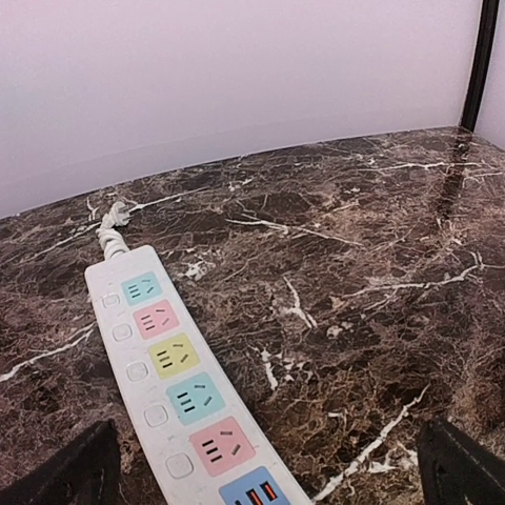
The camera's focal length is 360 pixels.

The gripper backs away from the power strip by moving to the right.
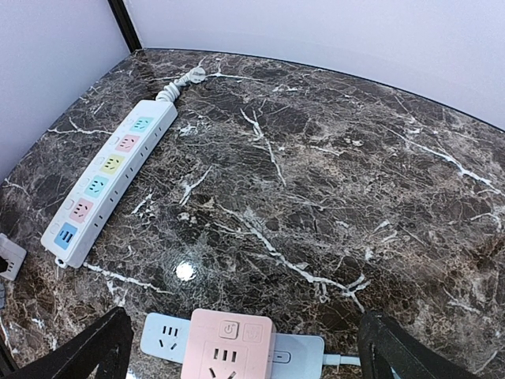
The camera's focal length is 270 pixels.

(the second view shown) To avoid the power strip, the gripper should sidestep right.
